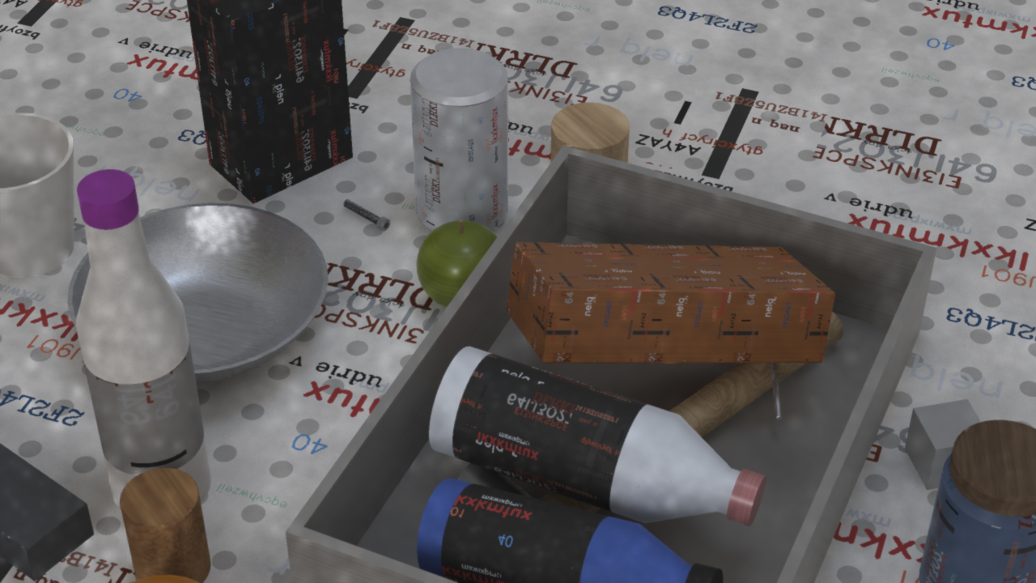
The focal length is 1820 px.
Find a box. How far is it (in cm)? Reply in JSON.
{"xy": [667, 304], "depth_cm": 107.8}
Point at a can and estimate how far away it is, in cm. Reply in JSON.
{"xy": [460, 138], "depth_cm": 121.9}
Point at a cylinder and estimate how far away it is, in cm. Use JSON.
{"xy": [165, 525], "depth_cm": 100.2}
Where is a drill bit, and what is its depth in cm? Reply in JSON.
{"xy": [775, 392], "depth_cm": 113.3}
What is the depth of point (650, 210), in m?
1.234
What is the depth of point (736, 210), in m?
1.202
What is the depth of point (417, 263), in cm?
121.2
